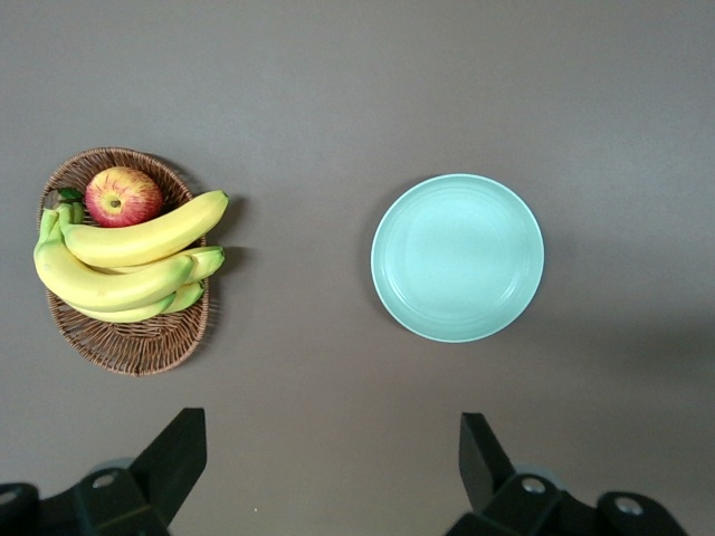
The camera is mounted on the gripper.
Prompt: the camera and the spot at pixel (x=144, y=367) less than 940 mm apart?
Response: yes

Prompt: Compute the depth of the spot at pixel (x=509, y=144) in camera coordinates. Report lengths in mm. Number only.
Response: 495

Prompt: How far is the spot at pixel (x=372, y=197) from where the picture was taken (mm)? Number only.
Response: 516

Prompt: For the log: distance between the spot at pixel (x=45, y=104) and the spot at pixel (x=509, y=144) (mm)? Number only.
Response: 552

